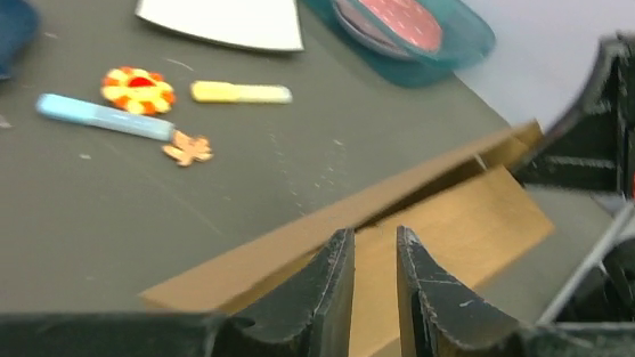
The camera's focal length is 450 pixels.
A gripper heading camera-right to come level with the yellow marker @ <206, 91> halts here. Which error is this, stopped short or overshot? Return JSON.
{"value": "overshot"}
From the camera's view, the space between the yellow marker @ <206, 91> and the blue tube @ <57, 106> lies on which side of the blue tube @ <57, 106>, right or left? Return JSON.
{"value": "right"}
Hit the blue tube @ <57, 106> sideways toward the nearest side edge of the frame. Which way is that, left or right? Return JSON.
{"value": "left"}
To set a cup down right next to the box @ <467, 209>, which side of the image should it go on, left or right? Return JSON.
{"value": "right"}
